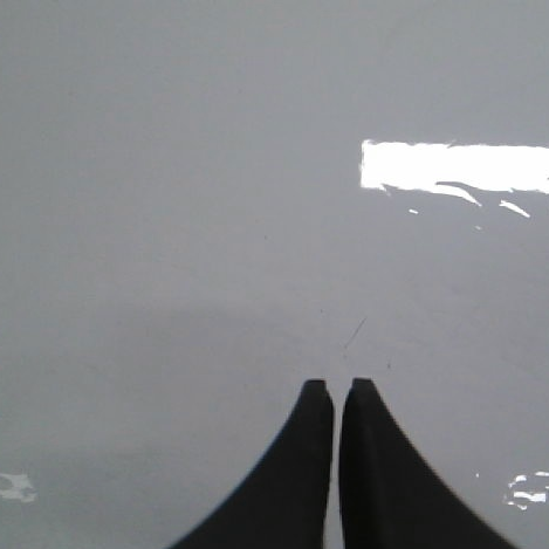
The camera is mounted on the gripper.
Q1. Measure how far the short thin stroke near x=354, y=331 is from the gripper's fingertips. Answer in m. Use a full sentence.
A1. The separation between the fingertips and the short thin stroke near x=354, y=331 measures 0.135 meters.

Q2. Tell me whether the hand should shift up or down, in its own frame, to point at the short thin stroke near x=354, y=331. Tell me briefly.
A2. Move the gripper down.

